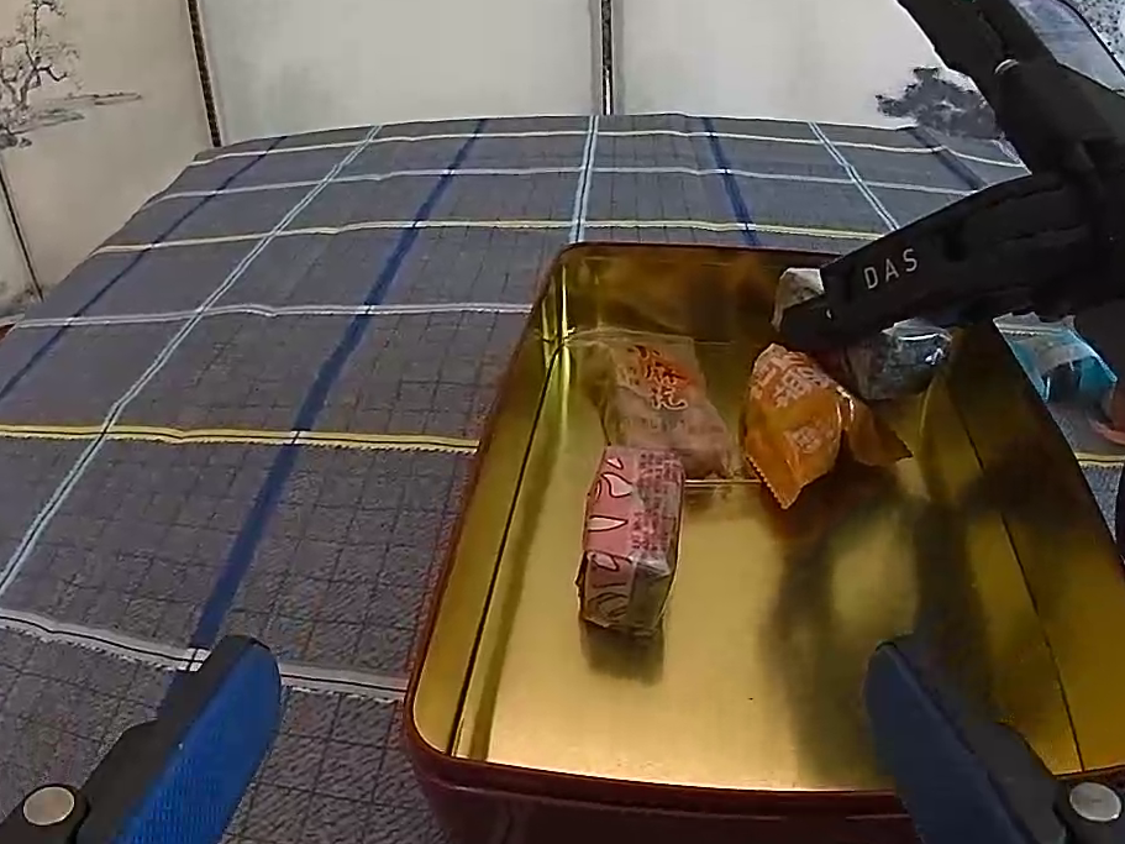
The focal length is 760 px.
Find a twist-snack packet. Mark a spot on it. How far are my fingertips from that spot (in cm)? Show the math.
Where the fingertips would meet: at (571, 630), depth ~ 13.1 cm
Twist-snack packet: at (800, 413), depth ~ 24.4 cm
Forward = object depth - fingertip depth = 24.4 - 13.1 = 11.3 cm
Right of the fingertips ~ 7.6 cm
Down from the fingertips ~ -4.1 cm
Distance = sqrt(forward**2 + right**2 + down**2) = sqrt(11.3**2 + 7.6**2 + (-4.1)**2) = 14.2 cm
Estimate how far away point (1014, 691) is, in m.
0.19
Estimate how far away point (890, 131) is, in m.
0.65
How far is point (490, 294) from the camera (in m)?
0.39
